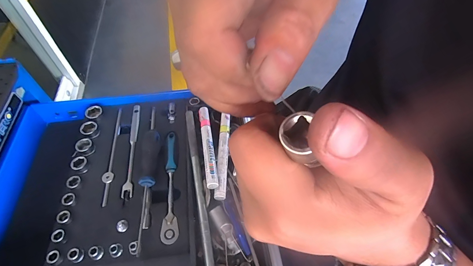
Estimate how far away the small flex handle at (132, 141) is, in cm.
44.1
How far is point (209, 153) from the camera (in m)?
0.361
